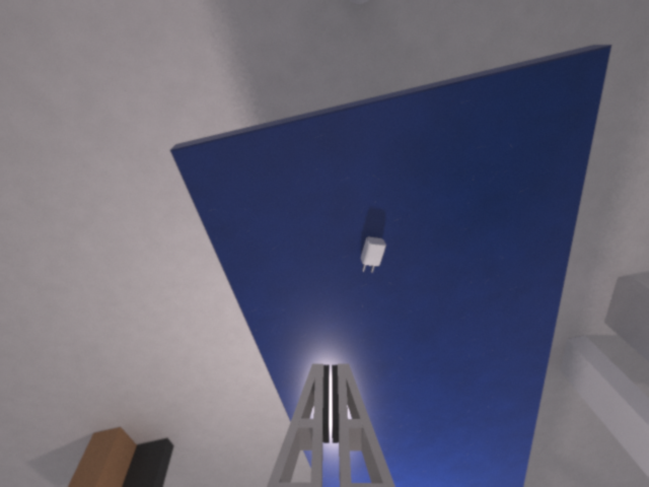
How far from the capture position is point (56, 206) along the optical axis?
1.256 metres

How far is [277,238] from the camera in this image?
461 millimetres

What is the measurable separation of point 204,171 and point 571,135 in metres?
0.449

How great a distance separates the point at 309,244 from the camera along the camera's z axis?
1.541 ft

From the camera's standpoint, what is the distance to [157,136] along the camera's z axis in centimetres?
117.0

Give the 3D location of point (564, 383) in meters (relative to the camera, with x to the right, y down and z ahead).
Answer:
(1.470, 0.855, 2.126)

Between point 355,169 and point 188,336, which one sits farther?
point 188,336

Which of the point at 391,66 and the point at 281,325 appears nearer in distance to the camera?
the point at 281,325

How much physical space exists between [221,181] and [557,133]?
41.3 centimetres

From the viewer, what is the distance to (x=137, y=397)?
180.7 centimetres

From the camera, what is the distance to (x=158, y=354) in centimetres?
167.1

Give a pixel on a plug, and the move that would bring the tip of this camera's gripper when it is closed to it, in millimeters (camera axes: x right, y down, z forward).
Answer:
(372,252), offset (62, -38, 331)

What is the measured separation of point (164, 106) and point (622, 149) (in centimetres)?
171.1

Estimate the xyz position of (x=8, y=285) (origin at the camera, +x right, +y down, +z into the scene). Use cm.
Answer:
(-127.4, 17.0, 139.9)

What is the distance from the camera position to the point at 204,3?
100.0cm

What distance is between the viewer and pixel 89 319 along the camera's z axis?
1524 mm

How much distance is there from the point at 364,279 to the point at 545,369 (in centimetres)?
43.7
